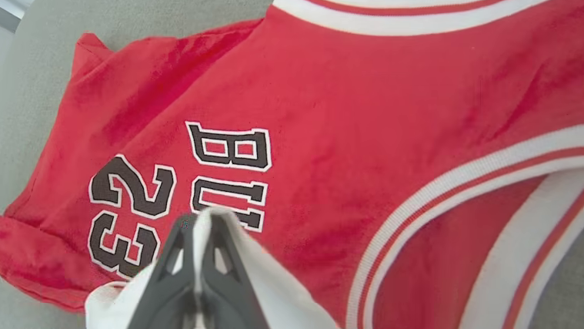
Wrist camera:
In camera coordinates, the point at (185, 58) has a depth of 0.258 metres.
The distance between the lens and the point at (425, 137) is 0.190 metres.
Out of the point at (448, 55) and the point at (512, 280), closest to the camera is the point at (512, 280).
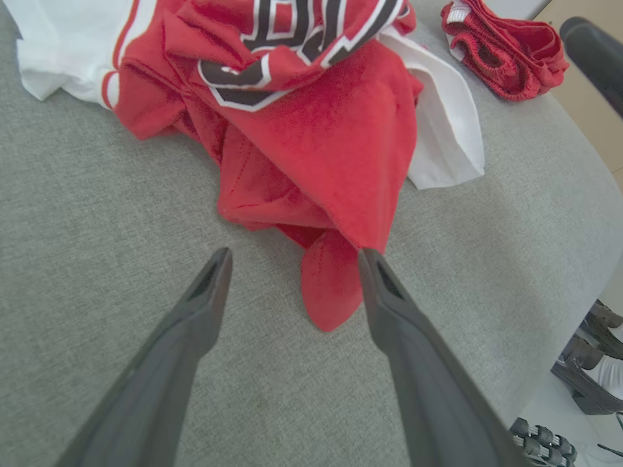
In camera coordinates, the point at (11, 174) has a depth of 0.128 metres.
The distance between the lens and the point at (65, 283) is 0.122 metres.
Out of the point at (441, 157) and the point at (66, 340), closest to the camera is the point at (66, 340).
